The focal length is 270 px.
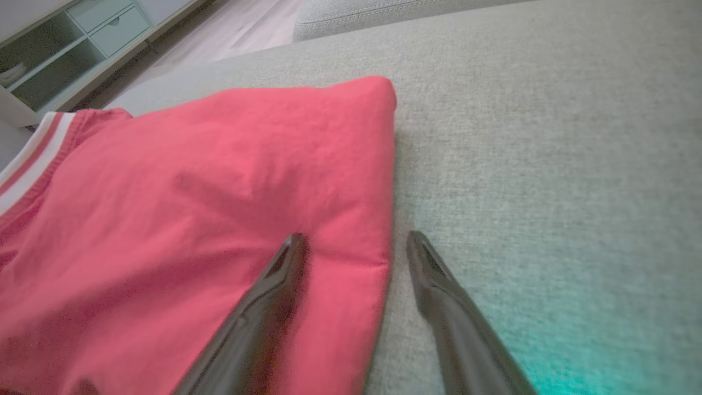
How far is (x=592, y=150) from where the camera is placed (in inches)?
3.62

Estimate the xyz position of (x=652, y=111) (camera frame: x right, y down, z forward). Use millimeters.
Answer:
(111, -40, 94)

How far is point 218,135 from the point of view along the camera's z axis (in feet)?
0.373

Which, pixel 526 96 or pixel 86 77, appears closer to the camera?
pixel 526 96

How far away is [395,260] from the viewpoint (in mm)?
94

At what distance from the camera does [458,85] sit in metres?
0.133

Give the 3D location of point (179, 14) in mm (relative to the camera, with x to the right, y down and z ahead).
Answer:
(-1338, -1597, 2032)

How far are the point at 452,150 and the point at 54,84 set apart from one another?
2.306 m

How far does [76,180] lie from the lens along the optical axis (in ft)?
0.404

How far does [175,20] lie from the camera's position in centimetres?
203.2

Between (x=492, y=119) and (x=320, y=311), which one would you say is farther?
(x=492, y=119)

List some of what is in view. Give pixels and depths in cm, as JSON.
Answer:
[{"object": "garment", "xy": [219, 181], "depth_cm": 10.1}]

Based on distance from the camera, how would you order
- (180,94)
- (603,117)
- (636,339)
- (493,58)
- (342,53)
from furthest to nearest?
1. (180,94)
2. (342,53)
3. (493,58)
4. (603,117)
5. (636,339)

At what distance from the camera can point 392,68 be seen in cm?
16.3

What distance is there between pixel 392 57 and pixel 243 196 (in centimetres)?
13.8

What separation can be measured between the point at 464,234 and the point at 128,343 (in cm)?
11.9

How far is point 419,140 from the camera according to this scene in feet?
0.389

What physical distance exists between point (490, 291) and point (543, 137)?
0.215ft
